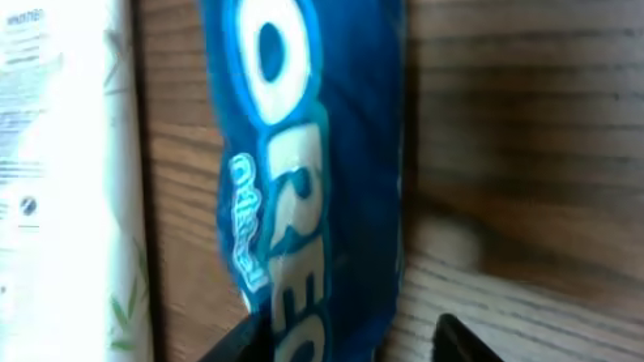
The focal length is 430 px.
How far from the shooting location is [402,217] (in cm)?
11.8

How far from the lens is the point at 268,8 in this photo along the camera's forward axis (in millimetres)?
86

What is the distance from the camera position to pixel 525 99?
9.8 cm

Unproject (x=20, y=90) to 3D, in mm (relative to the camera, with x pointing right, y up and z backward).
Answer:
(-99, 30, -145)

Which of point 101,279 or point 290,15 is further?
point 101,279

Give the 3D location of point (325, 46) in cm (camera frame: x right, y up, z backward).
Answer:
(0.1, 2.7, -8.5)

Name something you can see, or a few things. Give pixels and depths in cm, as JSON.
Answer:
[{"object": "packet", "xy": [312, 144], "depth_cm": 8.6}]

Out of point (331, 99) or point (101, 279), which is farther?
point (101, 279)

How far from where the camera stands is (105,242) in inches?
5.73

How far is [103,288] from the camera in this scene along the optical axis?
0.146m

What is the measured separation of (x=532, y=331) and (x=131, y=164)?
13.6 cm

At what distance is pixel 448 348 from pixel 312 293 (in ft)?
0.095

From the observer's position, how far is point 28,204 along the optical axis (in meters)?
0.139

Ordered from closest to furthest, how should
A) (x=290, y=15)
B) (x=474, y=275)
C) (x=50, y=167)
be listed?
1. (x=290, y=15)
2. (x=474, y=275)
3. (x=50, y=167)

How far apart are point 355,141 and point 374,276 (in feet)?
0.108

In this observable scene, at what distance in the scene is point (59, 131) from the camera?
0.140 metres

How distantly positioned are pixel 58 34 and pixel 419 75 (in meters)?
0.117

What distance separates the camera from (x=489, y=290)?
0.362ft
